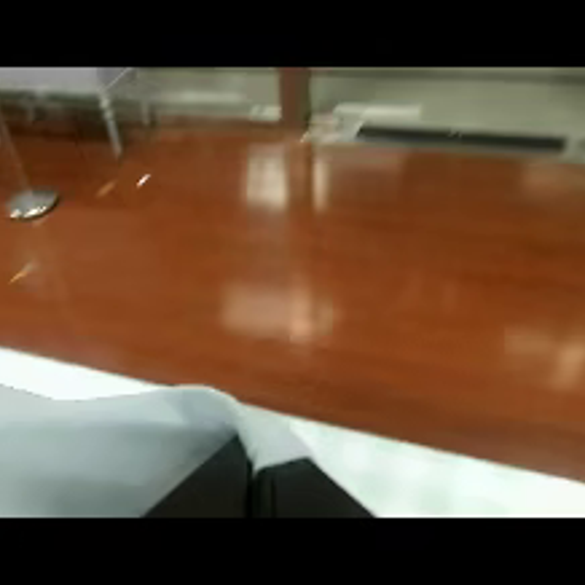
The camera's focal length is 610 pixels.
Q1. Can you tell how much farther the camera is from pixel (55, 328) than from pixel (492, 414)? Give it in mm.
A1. 184 millimetres

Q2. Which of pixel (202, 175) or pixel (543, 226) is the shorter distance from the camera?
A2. pixel (543, 226)

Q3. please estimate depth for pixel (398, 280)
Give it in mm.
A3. 1114 millimetres

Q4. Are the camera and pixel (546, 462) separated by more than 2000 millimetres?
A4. nope

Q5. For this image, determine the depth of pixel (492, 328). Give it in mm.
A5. 1012 millimetres

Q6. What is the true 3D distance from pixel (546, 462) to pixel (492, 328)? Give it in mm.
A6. 253 millimetres

